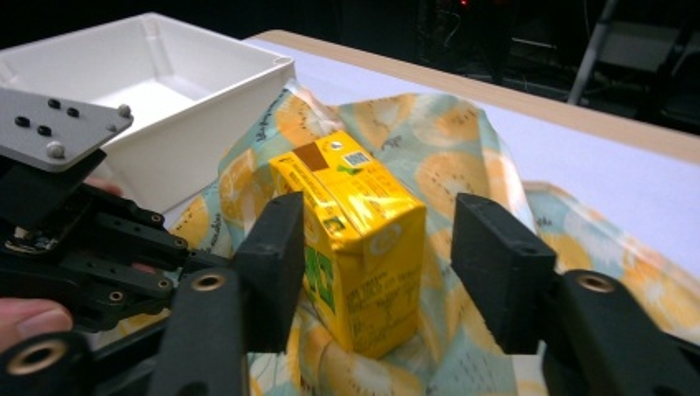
Looking at point (327, 292) and point (114, 226), the one further back is point (114, 226).
Looking at point (286, 314) and point (109, 66), the one further back is point (109, 66).
Looking at point (527, 233) and point (311, 360), the one further back is point (311, 360).
